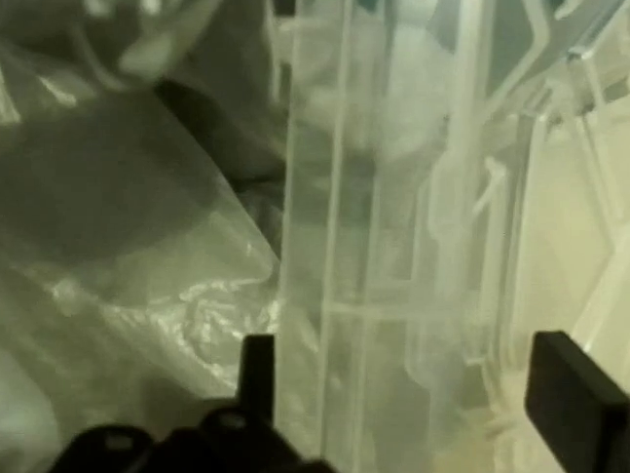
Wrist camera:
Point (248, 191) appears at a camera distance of 8.5 inches.
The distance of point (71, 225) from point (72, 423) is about 1.7 inches.
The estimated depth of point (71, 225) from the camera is 6.1 inches.
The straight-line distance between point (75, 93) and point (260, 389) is 3.1 inches.
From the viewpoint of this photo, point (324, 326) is 5.5 inches away.
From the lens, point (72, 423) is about 5.5 inches away.
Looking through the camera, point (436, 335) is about 5.8 inches away.
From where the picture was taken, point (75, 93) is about 6.2 inches away.
